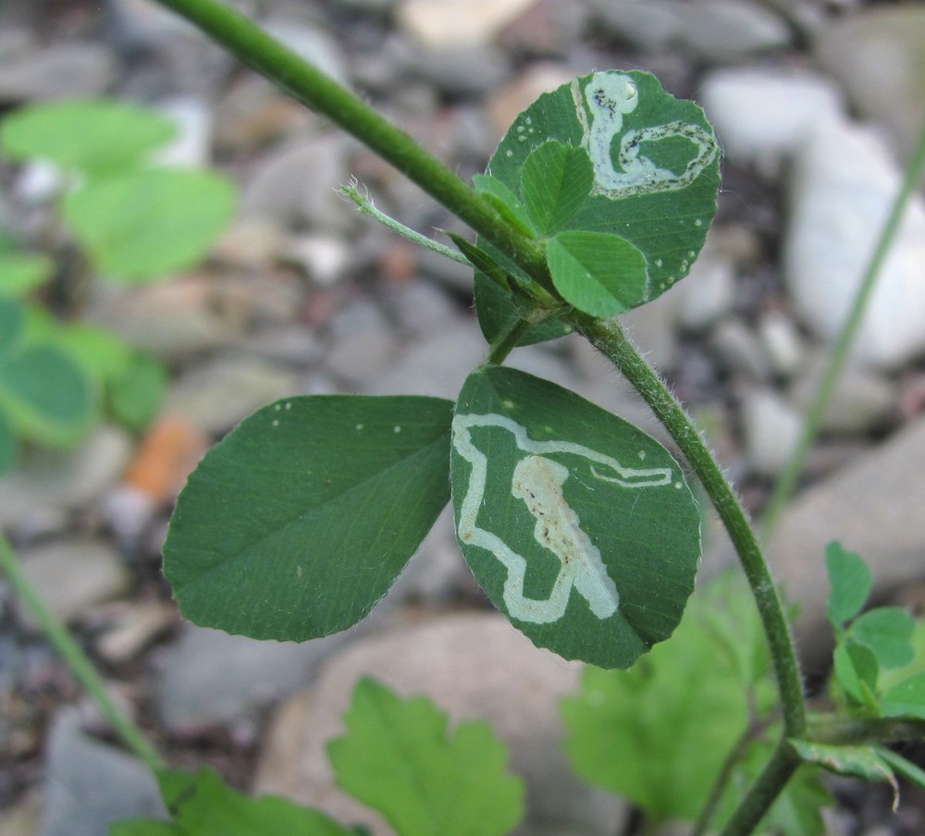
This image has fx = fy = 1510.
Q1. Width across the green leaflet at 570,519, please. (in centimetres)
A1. 1.2 cm.

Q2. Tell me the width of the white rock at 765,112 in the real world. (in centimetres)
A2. 1.7 cm.

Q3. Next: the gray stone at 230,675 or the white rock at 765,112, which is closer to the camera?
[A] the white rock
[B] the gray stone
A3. B

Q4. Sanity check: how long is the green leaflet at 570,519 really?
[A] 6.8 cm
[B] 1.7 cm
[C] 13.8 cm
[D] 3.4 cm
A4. B

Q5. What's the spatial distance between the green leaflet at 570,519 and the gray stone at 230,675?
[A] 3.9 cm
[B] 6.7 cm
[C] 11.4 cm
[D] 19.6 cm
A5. B

